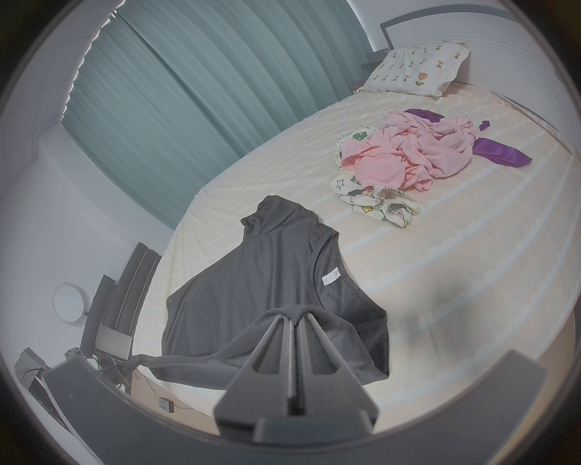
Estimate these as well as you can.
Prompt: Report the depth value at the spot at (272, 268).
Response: 32.0 centimeters

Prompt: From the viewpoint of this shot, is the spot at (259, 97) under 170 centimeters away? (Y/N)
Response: Y

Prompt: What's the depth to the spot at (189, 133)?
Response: 125.6 centimeters

